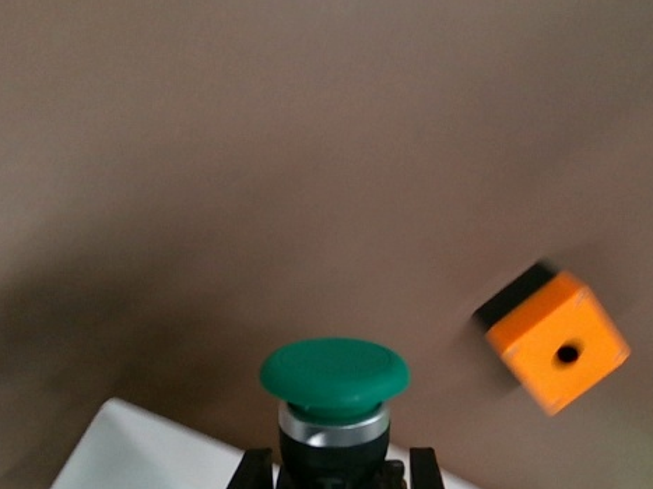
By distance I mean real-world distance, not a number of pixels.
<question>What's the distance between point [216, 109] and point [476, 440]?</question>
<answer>Approx. 35.0 centimeters</answer>
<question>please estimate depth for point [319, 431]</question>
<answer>Approx. 12.6 centimeters</answer>
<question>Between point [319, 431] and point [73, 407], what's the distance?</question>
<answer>Approx. 35.1 centimeters</answer>
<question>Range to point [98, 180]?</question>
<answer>Approx. 36.2 centimeters</answer>
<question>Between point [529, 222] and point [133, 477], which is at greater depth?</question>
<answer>Point [529, 222]</answer>
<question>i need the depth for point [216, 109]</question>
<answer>Approx. 35.5 centimeters</answer>
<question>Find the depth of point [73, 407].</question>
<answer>Approx. 41.2 centimeters</answer>
